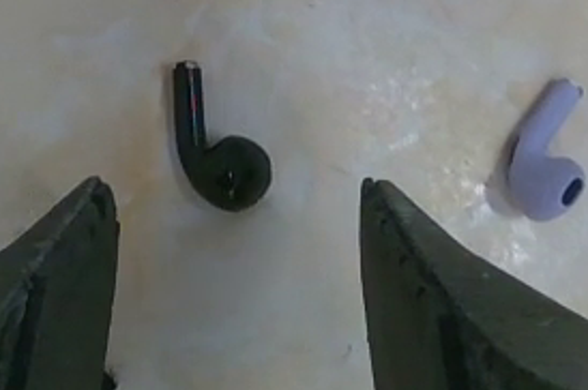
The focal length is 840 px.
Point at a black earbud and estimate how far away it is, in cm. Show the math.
Position in the image: (230, 170)
Edges: (174, 99), (255, 202)
Span in pixels = sqrt((255 - 174)^2 + (202 - 99)^2) = 131 px
Physical span: about 2.7 cm
Depth = focal length * physical span / span in pixels = 840 * 2.7 / 131 = 17.3 cm
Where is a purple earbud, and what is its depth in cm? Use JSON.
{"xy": [546, 185], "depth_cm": 17.7}
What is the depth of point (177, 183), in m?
0.18
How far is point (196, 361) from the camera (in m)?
0.18
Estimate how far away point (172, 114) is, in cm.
17.8
